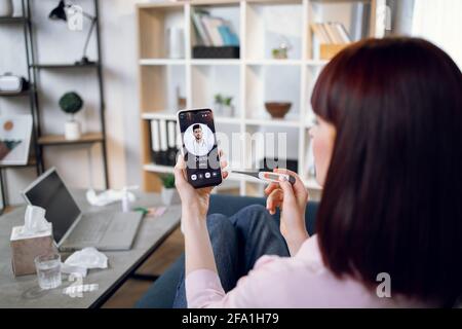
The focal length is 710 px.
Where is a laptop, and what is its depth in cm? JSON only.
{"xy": [80, 221], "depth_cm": 240.5}
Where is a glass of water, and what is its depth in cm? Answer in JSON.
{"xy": [48, 270], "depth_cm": 190.7}
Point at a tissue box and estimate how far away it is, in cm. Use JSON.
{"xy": [29, 250], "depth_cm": 195.5}
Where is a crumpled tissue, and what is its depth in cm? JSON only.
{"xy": [107, 196], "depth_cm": 267.3}
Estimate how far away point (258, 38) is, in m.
3.495
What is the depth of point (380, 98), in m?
1.328
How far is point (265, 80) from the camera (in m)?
3.642
